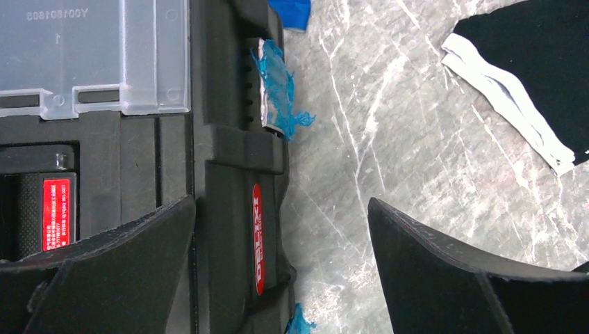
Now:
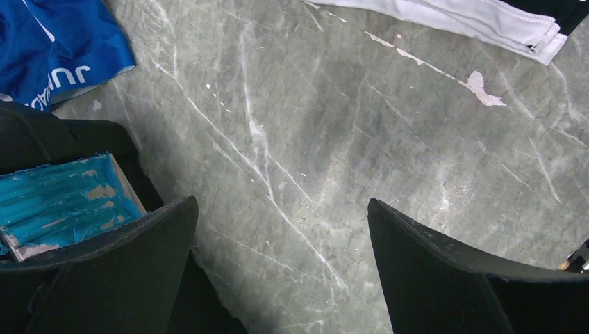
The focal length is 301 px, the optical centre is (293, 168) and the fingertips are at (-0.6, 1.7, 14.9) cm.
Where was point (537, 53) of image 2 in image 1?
[559, 166]
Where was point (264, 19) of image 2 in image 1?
[415, 61]
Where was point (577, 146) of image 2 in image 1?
[554, 230]
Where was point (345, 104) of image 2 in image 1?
[439, 140]
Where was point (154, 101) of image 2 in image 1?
[302, 62]
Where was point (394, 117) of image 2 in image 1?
[465, 164]
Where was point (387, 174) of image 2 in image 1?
[444, 197]
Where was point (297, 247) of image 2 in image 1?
[356, 220]
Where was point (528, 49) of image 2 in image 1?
[556, 162]
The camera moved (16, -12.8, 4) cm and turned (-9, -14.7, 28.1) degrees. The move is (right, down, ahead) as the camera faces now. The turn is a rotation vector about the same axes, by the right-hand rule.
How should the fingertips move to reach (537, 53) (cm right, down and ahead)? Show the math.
Same point in image 1: (559, 166)
Lens distortion: small
With the camera's turn undone = (559, 166) rotated by (9, 14.7, -28.1) degrees = (699, -91)
Disparity in x = 699 - 537 = 162 px
Pixels from centre = 699 - 293 = 406 px
Depth = (focal length * move right - pixels from centre * move ahead) / disparity = (301 * 16 - 406 * 4) / 162 = (4816 - 1624) / 162 = 3192 / 162 = 19.7 cm
Right of the camera ≈ 16.2 cm
Down from the camera ≈ -7.7 cm
From the fingertips = (right, down, depth) - fingertips = (16.2, -7.7, 19.7) - (-0.6, 1.7, 14.9) = (16.8, -9.4, 4.8) cm
If I closed now, would that point be between the fingertips? no
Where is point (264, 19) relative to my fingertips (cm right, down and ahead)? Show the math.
Same point in image 1: (415, 61)
Lens distortion: small
With the camera's turn undone = (415, 61) rotated by (9, 14.7, -28.1) degrees = (433, -91)
Disparity in x = 433 - 264 = 169 px
Pixels from centre = 433 - 293 = 140 px
Depth = (focal length * move right - pixels from centre * move ahead) / disparity = (301 * 16 - 140 * 4) / 169 = (4816 - 560) / 169 = 4256 / 169 = 25.2 cm
Right of the camera = (x - centre x) * depth / focal length = (264 - 293) * 25.2 / 301 = -2.4 cm
Down from the camera = (y - centre y) * depth / focal length = (19 - 168) * 25.2 / 301 = -12.5 cm
From the fingertips = (right, down, depth) - fingertips = (-2.4, -12.5, 25.2) - (-0.6, 1.7, 14.9) = (-1.8, -14.2, 10.3) cm
If I closed now, would that point be between the fingertips? no
